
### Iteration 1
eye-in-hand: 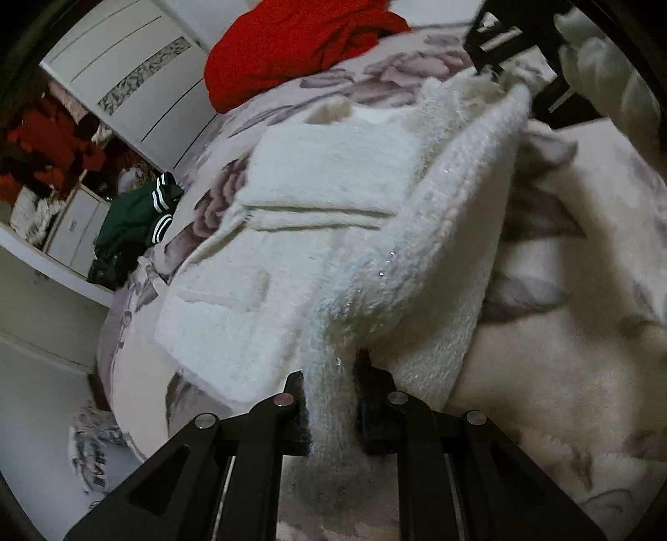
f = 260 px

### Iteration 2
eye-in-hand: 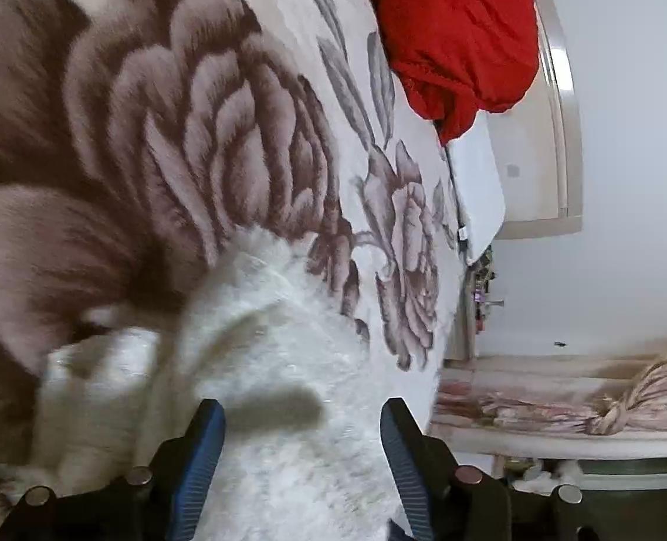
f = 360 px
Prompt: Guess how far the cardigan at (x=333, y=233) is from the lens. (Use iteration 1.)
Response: Approximately 11.2 inches

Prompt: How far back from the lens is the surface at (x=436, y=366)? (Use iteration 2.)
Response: Approximately 34.1 inches

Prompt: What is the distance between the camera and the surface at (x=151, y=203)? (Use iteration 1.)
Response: Approximately 22.3 inches

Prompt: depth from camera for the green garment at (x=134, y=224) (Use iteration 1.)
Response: Approximately 21.2 inches

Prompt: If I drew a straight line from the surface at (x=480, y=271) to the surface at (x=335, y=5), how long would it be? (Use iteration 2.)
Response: Approximately 52.1 inches

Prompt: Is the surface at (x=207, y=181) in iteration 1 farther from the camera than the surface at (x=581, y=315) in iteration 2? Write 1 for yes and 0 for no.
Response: 0

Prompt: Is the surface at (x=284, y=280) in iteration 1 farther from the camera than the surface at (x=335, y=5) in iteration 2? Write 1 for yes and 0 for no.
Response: 0

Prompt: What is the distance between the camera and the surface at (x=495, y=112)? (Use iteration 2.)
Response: Approximately 47.7 inches

